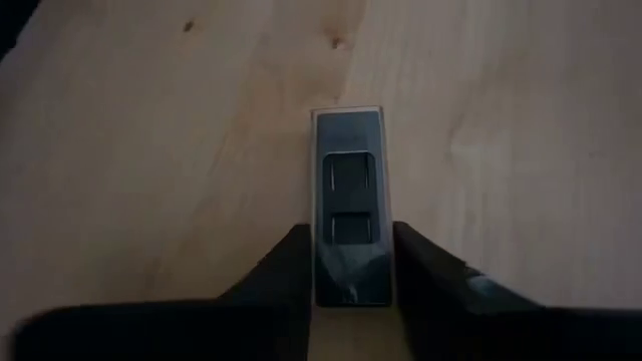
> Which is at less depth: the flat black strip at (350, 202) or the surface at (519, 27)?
The flat black strip at (350, 202) is closest.
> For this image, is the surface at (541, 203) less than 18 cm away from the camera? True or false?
true
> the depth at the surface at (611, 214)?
10.5 cm from the camera.
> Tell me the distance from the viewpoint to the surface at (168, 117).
The depth is 13.2 cm.
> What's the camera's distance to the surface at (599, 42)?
Around 12.4 cm.
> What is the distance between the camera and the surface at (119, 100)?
13.7 cm or so.
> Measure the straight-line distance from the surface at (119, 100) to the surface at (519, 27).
I'd say 16.8 cm.
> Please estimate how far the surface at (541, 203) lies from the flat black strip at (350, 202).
Around 6.6 cm, point to point.
